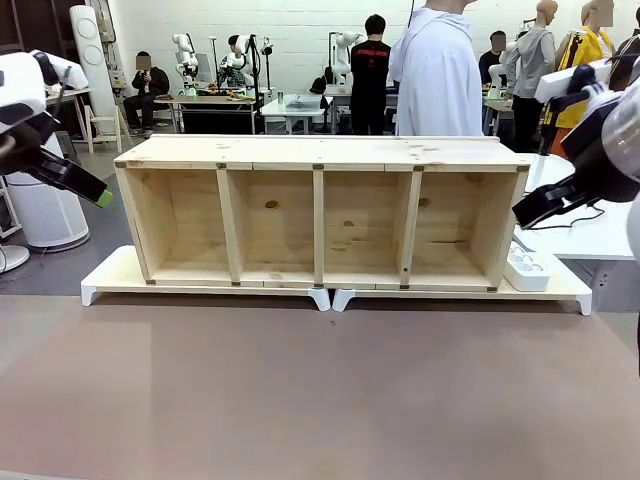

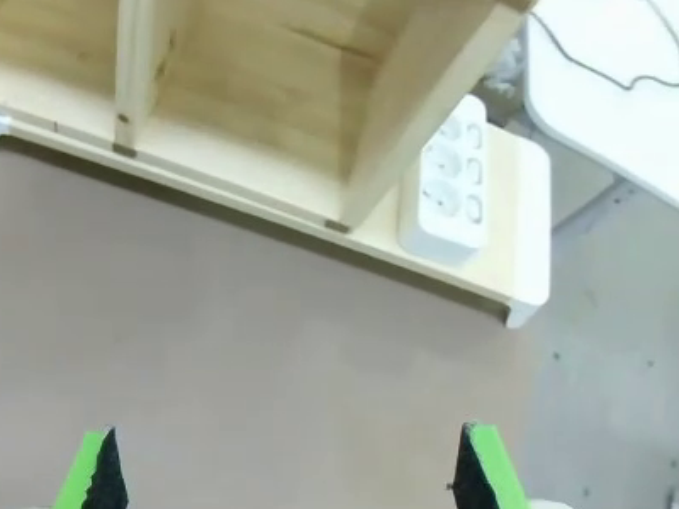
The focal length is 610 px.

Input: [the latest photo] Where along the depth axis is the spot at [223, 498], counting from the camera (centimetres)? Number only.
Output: 45.4
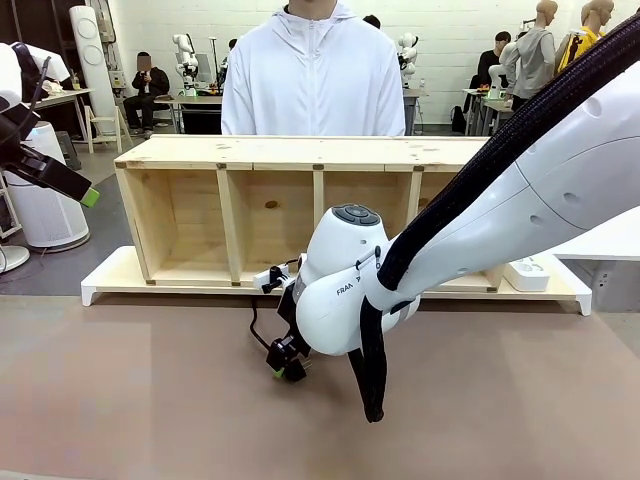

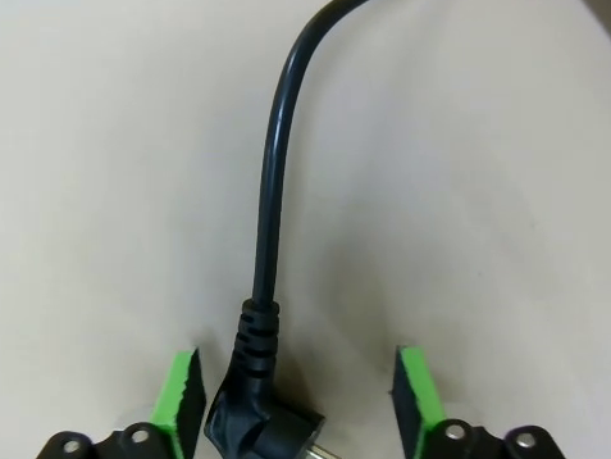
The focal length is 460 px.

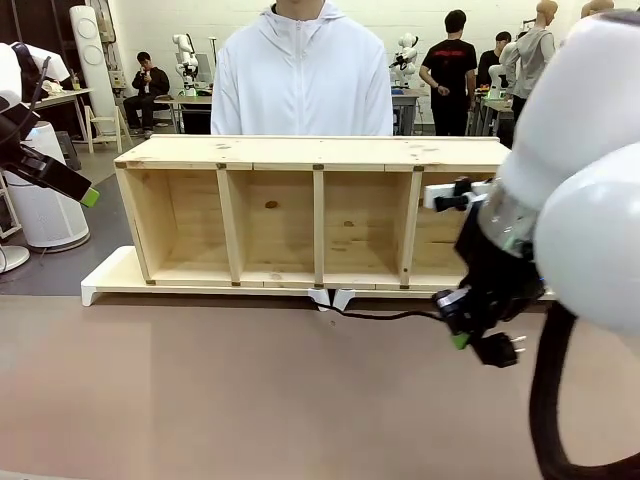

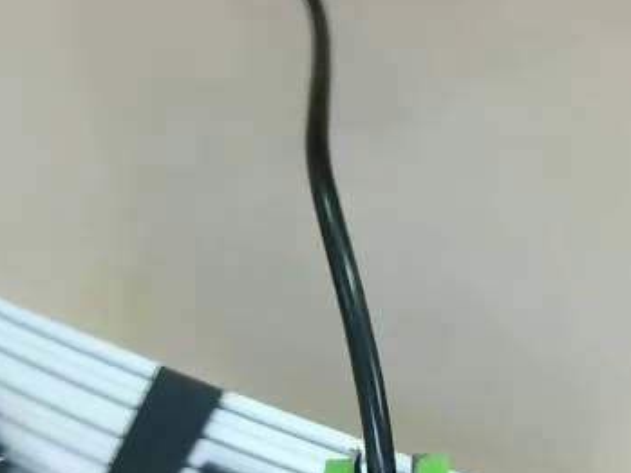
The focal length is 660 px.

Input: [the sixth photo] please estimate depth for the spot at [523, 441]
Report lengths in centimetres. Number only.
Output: 36.1
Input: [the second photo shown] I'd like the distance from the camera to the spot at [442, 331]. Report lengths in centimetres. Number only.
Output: 58.3
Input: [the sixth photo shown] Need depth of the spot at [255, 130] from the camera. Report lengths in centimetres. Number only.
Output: 38.6
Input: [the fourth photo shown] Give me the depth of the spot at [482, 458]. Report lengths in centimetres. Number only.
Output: 9.0
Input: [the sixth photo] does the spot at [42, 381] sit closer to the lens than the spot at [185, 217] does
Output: no
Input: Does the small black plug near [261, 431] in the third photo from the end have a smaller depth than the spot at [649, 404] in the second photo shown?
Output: yes
